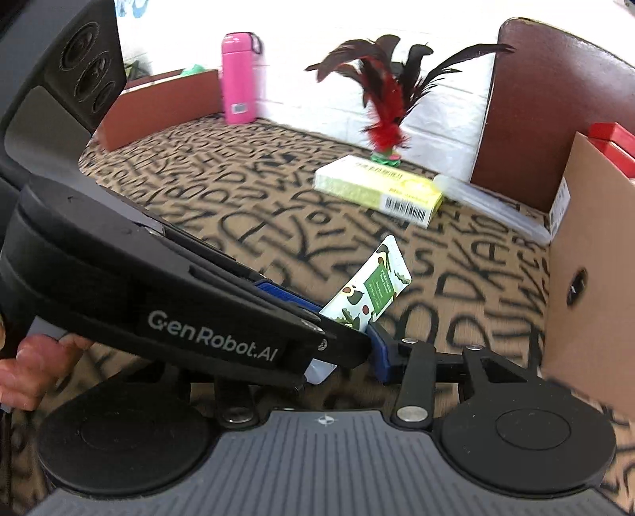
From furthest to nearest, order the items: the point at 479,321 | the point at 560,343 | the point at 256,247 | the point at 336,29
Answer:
the point at 336,29
the point at 256,247
the point at 479,321
the point at 560,343

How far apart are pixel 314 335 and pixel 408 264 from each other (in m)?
0.151

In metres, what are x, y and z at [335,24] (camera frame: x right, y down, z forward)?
(0.014, -0.381, 0.377)

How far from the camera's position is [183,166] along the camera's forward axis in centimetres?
34.6

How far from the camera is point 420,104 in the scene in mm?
379

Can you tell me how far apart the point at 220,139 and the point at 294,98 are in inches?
6.74

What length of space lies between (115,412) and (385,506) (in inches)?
2.26

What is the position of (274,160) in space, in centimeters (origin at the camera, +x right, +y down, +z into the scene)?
(-6.6, -12.3, 36.0)

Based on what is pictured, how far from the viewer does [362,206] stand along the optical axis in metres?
0.275

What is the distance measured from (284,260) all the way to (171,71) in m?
0.712

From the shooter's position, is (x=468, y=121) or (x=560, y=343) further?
(x=468, y=121)

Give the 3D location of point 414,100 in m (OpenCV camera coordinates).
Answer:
(0.109, -0.195, 0.322)

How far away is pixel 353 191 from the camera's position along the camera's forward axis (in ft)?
0.899

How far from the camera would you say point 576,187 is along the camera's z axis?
0.197m

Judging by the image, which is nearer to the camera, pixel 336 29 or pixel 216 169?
pixel 216 169

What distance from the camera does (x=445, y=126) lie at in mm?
375

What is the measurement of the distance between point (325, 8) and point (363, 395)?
538 millimetres

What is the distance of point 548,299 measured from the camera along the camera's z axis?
0.187 m

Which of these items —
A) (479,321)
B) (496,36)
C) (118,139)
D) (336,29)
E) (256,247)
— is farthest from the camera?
(118,139)

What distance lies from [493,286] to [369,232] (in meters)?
0.110

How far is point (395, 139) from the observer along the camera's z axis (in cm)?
34.8

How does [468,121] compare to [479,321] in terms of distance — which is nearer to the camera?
[479,321]

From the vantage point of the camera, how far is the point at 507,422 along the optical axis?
0.048m
